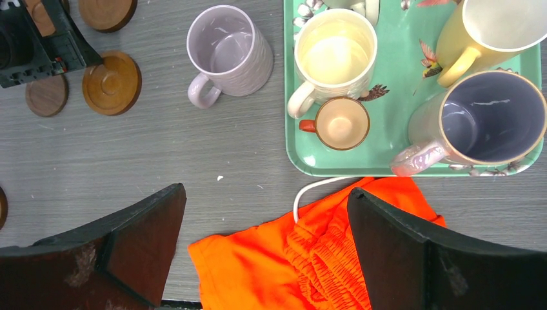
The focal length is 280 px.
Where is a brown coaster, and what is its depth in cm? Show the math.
Pixel: (113, 80)
Opposite edges: (89, 106), (135, 63)
Size in the image = sqrt((135 - 89)**2 + (106 - 63)**2) = 63 px
Actual size ~ 11.0 cm
Depth = focal length * actual size / size in the image = 280 * 11.0 / 63 = 48.9 cm
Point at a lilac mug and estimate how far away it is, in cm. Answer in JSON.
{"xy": [228, 48], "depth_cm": 42.6}
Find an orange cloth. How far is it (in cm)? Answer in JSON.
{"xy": [284, 265], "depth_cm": 38.6}
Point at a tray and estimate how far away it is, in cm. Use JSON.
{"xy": [407, 26], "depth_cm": 37.4}
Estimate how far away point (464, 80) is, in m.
0.253
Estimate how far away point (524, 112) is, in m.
0.258
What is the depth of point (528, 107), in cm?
25.2
